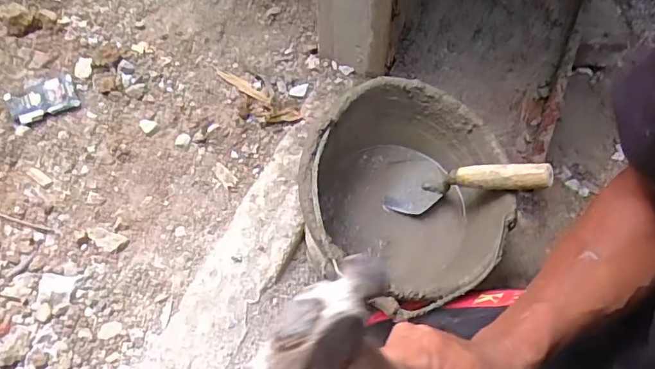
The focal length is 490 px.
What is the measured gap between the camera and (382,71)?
0.92m

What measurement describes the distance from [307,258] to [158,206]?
26.5 cm

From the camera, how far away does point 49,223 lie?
2.557ft

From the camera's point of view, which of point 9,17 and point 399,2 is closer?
point 399,2

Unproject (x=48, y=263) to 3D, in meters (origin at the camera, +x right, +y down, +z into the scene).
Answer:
(-0.415, 0.118, 0.734)

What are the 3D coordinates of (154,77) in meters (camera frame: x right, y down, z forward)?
(-0.327, -0.202, 0.932)

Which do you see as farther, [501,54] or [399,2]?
[501,54]

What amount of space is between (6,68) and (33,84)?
9.4 cm

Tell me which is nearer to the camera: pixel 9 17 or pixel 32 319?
pixel 32 319

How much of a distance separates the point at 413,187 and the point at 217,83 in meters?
0.44

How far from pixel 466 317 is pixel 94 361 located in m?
0.48

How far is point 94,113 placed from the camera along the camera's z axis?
0.89m

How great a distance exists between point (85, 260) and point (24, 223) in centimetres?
12.9

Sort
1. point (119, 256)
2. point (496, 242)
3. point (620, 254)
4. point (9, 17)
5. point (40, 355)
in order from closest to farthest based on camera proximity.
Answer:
point (620, 254), point (496, 242), point (40, 355), point (119, 256), point (9, 17)

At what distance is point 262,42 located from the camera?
98.5cm

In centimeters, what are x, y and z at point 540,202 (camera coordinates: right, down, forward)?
(37.3, 3.1, 86.4)

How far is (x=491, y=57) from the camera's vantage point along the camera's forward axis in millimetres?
904

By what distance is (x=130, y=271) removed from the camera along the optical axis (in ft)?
2.42

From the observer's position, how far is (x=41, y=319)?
68.1 centimetres

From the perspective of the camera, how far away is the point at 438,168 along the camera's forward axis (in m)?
0.73

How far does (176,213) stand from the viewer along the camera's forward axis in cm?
79.4

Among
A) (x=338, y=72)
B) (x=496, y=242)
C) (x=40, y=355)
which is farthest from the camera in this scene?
(x=338, y=72)

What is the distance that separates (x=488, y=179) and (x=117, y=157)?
1.990 feet
